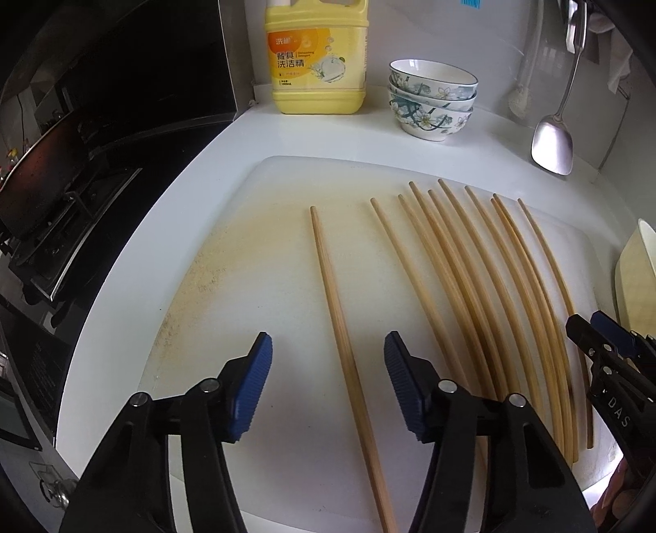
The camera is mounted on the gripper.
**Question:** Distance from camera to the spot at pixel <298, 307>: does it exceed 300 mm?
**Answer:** no

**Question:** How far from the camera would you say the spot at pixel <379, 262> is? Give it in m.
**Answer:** 0.159

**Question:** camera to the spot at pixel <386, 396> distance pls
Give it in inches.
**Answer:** 4.5

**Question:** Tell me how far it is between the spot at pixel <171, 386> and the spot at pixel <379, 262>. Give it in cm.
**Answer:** 15.0

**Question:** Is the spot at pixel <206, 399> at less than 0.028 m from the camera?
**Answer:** no

